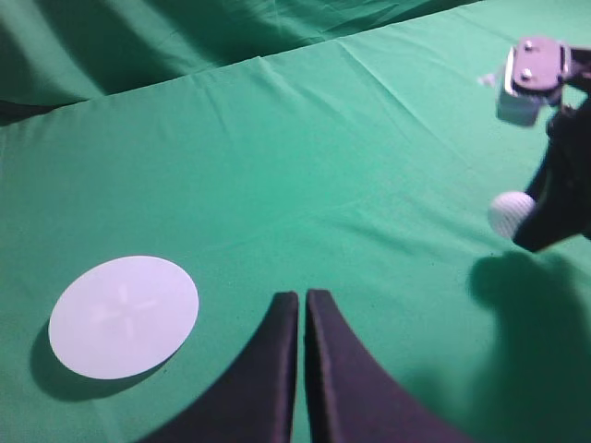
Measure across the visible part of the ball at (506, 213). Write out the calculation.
Real size ~ 3.9 cm
Edge pixels: (494, 231), (522, 192)
Apparent size = sqrt((522 - 494)**2 + (231 - 192)**2) = 48 px
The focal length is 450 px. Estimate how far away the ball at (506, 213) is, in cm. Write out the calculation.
Distance from the camera = focal length * real size / apparent size = 450 * 3.9 / 48 = 36.6 cm
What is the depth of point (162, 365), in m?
0.355
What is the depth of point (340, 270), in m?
0.404
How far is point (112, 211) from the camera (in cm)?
49.0
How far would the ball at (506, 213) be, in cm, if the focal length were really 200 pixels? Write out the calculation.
Distance from the camera = focal length * real size / apparent size = 200 * 3.9 / 48 = 16.2 cm
